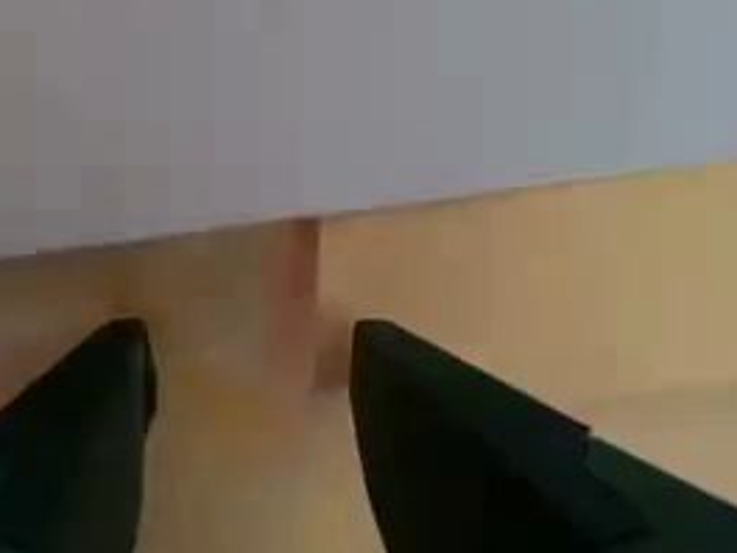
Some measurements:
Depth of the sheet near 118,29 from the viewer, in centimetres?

Roughly 9.5 cm.

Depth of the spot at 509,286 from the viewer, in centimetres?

Roughly 13.2 cm.

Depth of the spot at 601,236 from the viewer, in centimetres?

Roughly 14.0 cm.

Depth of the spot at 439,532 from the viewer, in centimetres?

Roughly 8.5 cm.

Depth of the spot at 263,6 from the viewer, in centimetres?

Roughly 10.5 cm.

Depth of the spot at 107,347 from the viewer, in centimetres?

Roughly 9.0 cm.

